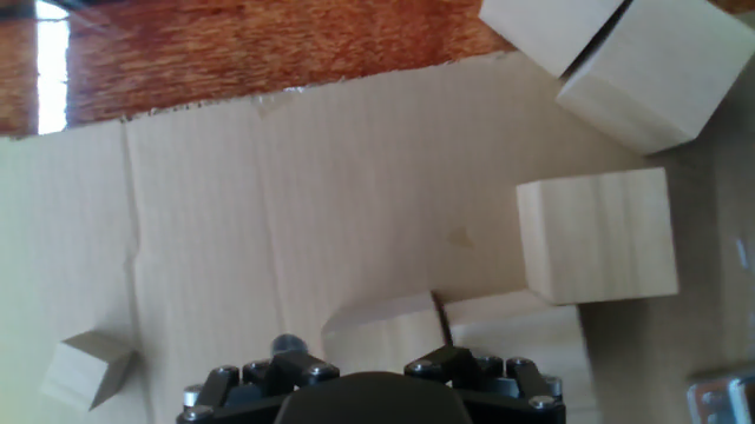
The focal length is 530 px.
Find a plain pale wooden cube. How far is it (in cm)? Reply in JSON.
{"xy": [85, 377], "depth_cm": 29.3}
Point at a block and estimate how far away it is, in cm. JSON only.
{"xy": [596, 217], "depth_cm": 25.4}
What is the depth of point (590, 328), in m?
0.313
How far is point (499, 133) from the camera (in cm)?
31.6
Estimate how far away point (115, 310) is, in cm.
32.5
